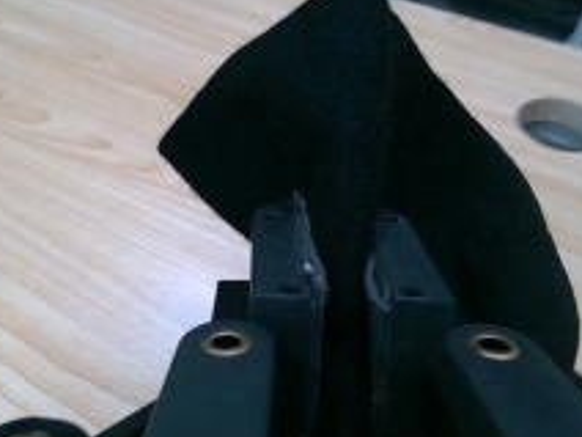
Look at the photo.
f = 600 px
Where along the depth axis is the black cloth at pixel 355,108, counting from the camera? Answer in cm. Approximately 9.6 cm.
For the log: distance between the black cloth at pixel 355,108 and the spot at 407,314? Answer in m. About 0.035 m apart.
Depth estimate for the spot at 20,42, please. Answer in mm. It's about 407 mm away.
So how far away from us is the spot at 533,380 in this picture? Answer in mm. The camera is 66 mm from the spot at 533,380.
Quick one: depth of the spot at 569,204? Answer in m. That's 0.300 m.
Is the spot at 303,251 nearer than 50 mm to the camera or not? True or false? False
